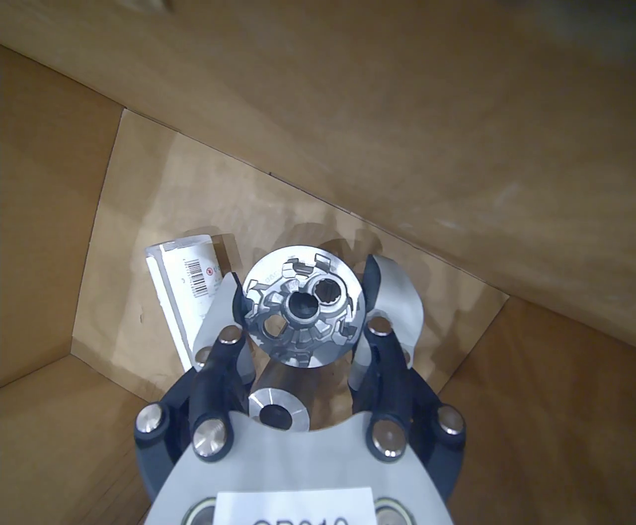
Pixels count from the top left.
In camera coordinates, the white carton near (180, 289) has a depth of 14.3 centimeters.
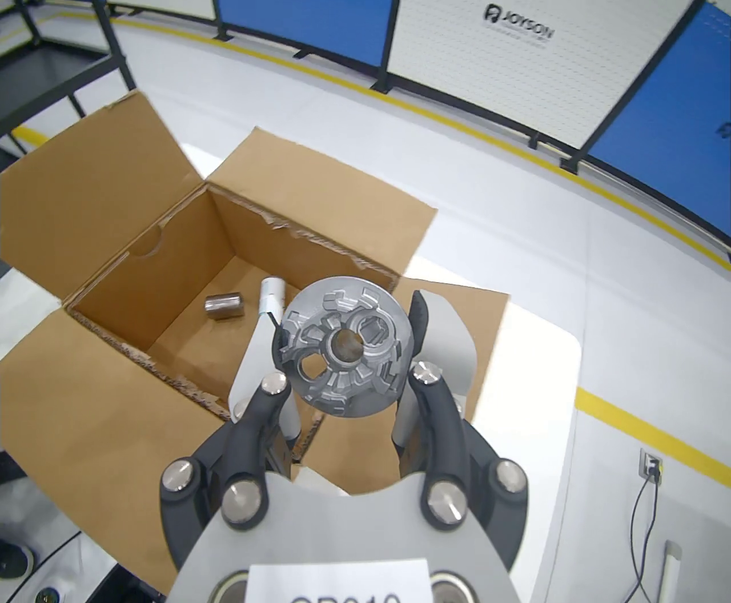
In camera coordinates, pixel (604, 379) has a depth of 119.6 centimeters.
